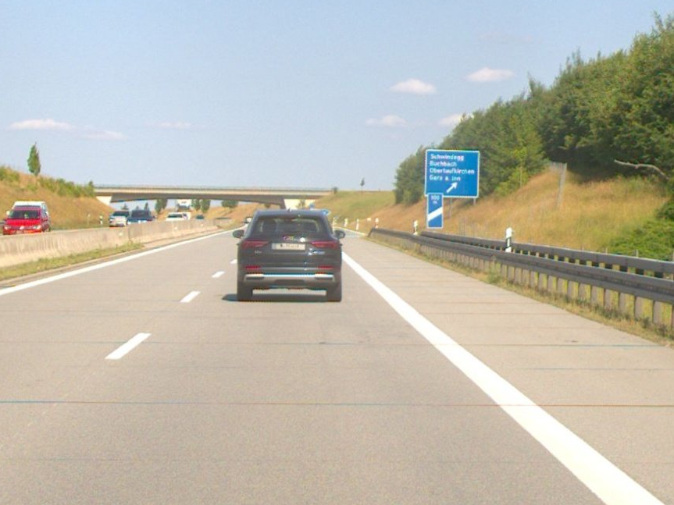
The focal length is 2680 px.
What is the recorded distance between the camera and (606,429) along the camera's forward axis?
62.3 feet

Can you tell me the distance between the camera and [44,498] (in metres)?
13.9

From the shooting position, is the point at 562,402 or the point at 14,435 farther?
the point at 562,402

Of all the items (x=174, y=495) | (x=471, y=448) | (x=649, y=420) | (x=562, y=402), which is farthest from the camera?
(x=562, y=402)

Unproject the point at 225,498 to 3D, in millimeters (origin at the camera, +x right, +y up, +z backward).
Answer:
(-595, -1300, -14246)

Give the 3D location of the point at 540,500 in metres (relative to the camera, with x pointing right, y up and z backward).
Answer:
(1.08, -1.31, -14.23)

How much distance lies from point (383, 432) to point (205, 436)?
1262 mm

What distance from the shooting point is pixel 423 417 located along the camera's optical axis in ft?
65.4

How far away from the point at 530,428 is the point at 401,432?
43.0 inches

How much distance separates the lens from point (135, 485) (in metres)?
14.8

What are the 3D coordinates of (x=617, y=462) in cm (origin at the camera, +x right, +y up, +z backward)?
(172, -128, -1643)

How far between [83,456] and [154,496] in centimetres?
231

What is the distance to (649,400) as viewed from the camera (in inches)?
857

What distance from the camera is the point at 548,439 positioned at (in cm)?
1824

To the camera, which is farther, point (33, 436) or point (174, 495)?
point (33, 436)

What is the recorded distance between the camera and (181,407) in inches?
821

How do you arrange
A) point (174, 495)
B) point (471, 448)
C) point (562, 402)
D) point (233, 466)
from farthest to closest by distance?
point (562, 402)
point (471, 448)
point (233, 466)
point (174, 495)

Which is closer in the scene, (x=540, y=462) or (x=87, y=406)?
(x=540, y=462)

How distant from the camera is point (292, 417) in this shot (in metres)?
20.0

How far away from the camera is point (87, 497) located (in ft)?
46.8

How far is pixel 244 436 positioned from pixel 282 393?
13.8 ft

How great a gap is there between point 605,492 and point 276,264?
2905cm

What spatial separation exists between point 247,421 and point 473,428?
163cm
